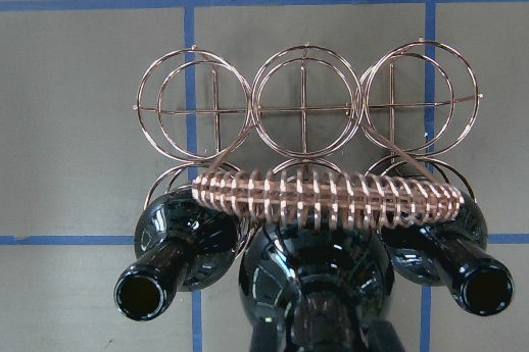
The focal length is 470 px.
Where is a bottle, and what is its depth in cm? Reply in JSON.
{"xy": [186, 242], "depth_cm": 28.5}
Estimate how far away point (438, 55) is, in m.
0.466
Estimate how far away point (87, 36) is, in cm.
47.1
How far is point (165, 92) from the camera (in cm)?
47.5
